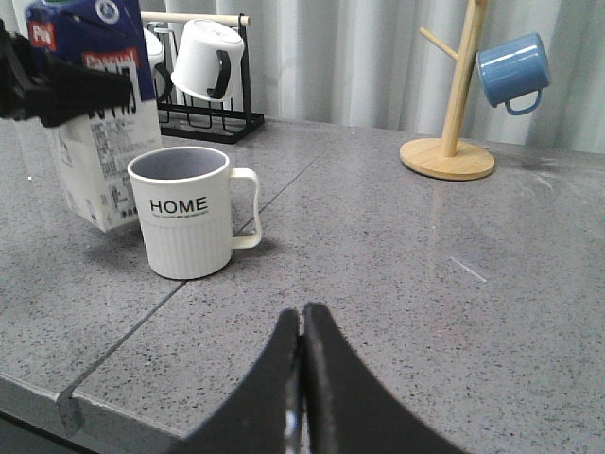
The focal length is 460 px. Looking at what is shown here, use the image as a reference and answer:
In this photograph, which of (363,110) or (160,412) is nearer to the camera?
(160,412)

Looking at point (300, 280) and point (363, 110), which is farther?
point (363, 110)

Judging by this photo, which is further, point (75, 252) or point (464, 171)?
point (464, 171)

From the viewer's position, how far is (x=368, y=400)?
0.240ft

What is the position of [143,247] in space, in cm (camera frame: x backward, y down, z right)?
(-45.5, 3.0, -15.2)

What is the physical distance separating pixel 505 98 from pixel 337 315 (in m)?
0.374

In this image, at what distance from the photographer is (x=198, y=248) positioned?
0.391m

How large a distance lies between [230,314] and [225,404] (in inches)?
11.86

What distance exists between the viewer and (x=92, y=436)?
1.015 feet

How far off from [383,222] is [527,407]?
0.799 feet

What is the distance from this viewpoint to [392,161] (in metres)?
0.665

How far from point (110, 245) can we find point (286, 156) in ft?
0.991

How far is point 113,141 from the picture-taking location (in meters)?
0.398

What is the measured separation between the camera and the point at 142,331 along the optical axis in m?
0.349

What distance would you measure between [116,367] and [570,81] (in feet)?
2.357

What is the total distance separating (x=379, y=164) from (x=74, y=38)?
1.382 feet

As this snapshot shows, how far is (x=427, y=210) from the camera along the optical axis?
530 mm

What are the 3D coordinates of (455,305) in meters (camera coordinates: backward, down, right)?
(-0.381, 0.072, 0.127)

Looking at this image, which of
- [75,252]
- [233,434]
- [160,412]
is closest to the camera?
[233,434]

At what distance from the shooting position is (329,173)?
62.4 centimetres

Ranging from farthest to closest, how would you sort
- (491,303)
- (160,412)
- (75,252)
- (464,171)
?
(464,171) > (75,252) > (491,303) > (160,412)

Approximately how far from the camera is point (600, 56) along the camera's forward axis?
2.199ft

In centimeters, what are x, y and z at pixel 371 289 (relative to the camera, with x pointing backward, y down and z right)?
(-39.7, 6.3, 6.2)
